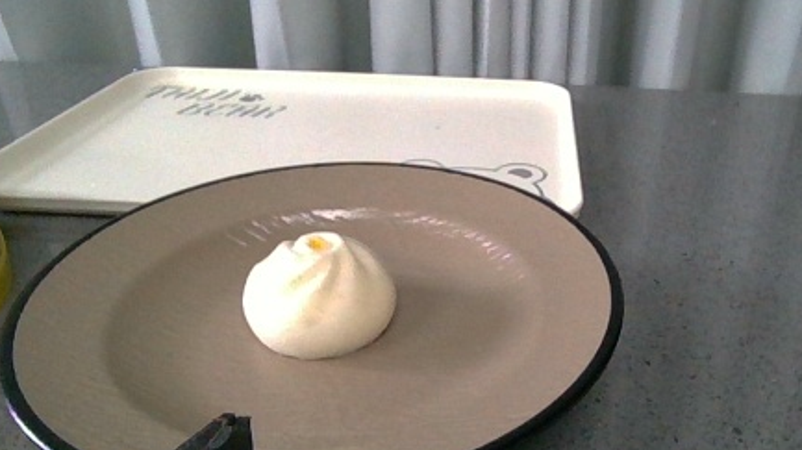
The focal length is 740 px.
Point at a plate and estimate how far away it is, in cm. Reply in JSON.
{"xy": [128, 345], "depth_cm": 27.4}
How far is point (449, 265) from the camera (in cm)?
33.7
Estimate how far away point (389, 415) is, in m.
0.252
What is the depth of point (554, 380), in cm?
23.9
